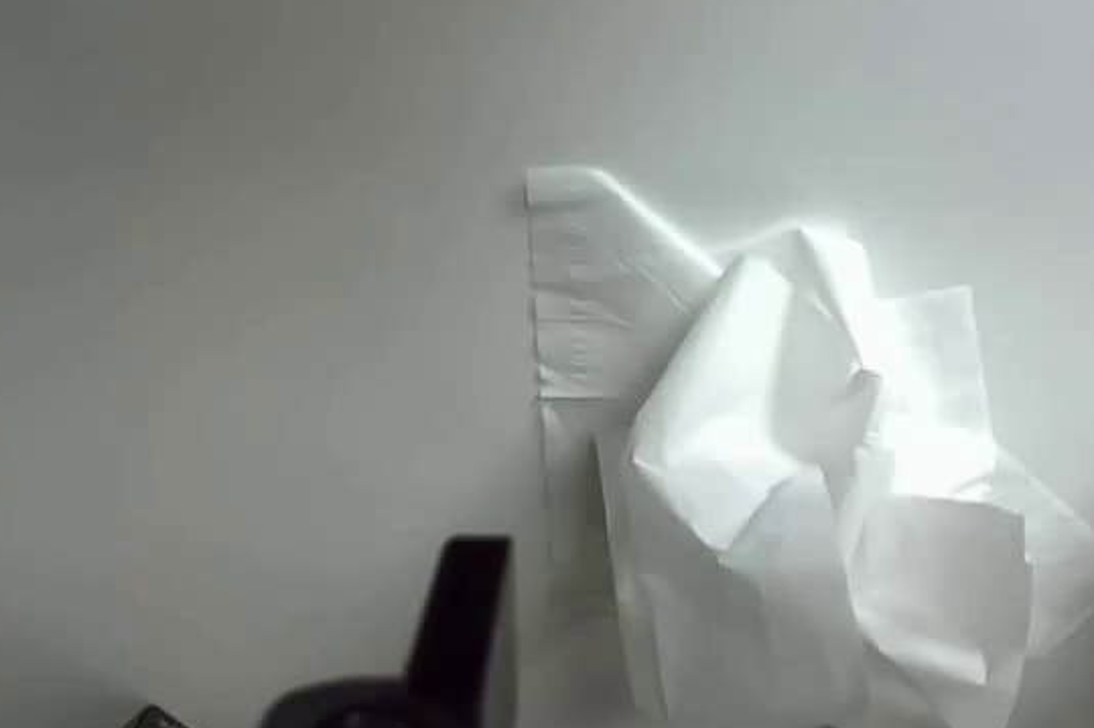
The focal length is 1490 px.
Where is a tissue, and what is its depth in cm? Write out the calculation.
Position in the image: (847, 566)
Edge pixels: (740, 714), (858, 246)
Size in pixels = sqrt((858 - 740)^2 + (714 - 246)^2) = 483 px
Physical size ≈ 20.3 cm
Distance = focal length * physical size / size in pixels = 1490 * 20.3 / 483 = 62.6 cm
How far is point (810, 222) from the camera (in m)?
0.63
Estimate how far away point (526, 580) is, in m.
0.69
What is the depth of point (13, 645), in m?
0.69
